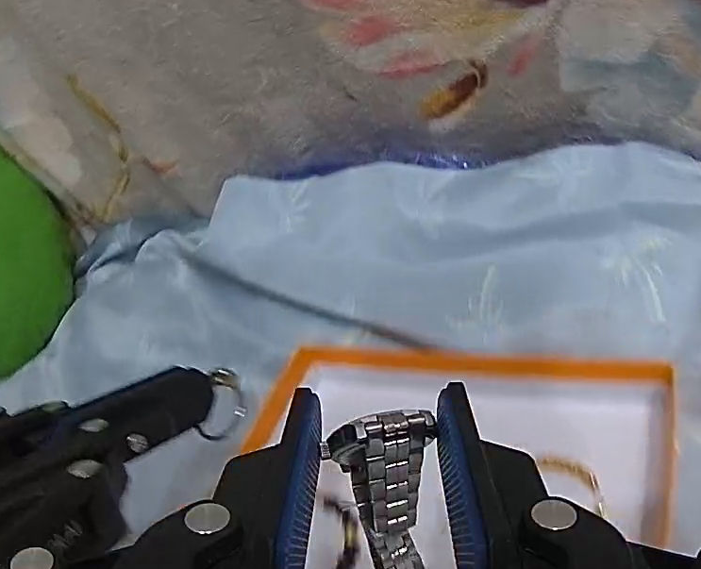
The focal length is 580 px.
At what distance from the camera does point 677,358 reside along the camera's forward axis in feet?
0.841

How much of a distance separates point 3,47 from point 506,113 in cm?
40.8

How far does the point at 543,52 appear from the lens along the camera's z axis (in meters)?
0.305

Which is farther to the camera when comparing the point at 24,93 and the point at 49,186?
the point at 49,186

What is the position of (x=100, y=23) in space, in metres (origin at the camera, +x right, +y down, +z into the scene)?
(-0.184, -0.187, 0.367)

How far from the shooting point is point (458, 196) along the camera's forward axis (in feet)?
1.144

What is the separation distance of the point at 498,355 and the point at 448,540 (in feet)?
0.330

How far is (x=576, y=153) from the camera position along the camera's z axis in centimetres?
32.4

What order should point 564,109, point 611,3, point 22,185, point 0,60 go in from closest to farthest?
point 611,3 → point 564,109 → point 0,60 → point 22,185

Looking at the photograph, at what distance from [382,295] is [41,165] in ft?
1.251

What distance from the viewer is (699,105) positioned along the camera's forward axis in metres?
0.289

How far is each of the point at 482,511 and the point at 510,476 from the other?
1.1 cm

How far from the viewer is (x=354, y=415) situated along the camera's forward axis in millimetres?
321

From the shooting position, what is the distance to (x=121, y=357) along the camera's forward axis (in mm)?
425

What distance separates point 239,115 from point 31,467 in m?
0.344

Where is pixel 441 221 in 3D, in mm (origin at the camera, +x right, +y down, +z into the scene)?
(54, -38, 347)

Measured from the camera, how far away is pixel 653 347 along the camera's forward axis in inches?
10.43

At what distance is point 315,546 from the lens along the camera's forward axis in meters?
0.267

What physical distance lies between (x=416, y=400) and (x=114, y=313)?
0.283 metres

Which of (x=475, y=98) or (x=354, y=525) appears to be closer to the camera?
(x=354, y=525)

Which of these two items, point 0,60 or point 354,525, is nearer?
point 354,525

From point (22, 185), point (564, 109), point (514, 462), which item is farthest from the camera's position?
point (22, 185)

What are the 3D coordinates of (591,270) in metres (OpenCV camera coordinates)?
(0.129, -0.007, 0.295)
